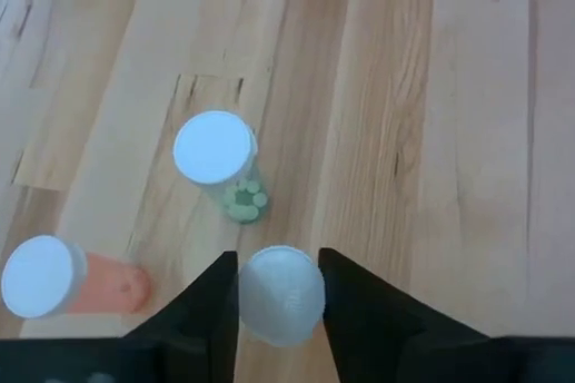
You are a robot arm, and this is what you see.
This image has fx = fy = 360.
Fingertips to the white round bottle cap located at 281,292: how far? Approximately 1.2cm.
